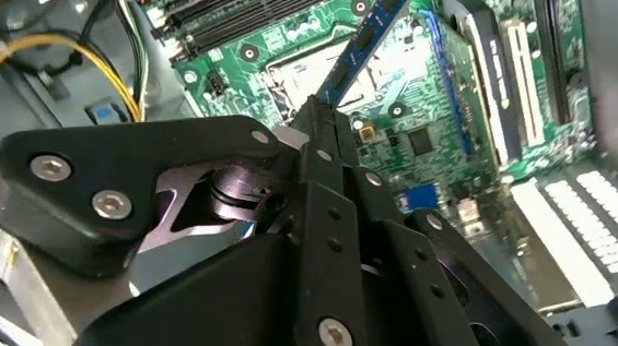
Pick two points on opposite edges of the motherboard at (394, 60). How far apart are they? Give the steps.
Real size ≈ 26.1 cm
Edge pixels: (171, 60), (583, 60)
Apparent size = 583 − 171 = 412 px
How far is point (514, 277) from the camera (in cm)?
25.7
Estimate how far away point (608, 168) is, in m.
0.293
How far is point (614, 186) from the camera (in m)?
0.281
